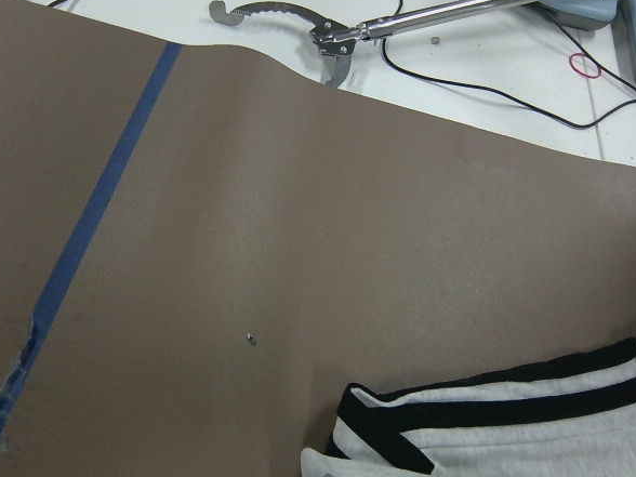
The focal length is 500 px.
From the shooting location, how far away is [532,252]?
30.5cm

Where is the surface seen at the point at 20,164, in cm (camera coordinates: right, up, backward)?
(-15.6, 3.8, -26.1)

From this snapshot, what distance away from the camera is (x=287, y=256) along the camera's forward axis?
0.267 meters

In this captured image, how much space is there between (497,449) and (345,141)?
7.60 inches

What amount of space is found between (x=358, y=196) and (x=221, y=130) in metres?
0.091

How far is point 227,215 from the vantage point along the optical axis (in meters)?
0.272

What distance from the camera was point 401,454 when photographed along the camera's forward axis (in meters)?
0.220

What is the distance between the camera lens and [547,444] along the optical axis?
24.5 centimetres

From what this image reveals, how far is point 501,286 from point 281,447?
0.153 meters

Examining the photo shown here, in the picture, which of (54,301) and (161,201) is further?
(161,201)

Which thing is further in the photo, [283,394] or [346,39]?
[346,39]

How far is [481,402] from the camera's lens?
246mm

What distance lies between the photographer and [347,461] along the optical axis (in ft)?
0.665

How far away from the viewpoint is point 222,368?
23.0cm

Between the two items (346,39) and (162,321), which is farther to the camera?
(346,39)

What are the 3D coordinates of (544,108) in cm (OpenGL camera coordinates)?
(24.7, 14.2, -55.4)

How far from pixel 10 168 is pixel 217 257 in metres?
0.118

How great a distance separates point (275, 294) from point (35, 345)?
110 mm

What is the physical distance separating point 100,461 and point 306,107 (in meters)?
0.230

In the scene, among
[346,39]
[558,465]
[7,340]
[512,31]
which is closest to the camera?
[7,340]

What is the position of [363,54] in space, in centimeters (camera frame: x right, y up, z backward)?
(4.8, 19.3, -53.3)

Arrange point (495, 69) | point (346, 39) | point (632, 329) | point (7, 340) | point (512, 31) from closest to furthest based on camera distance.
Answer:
point (7, 340)
point (632, 329)
point (346, 39)
point (495, 69)
point (512, 31)

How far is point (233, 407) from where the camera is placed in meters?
0.223
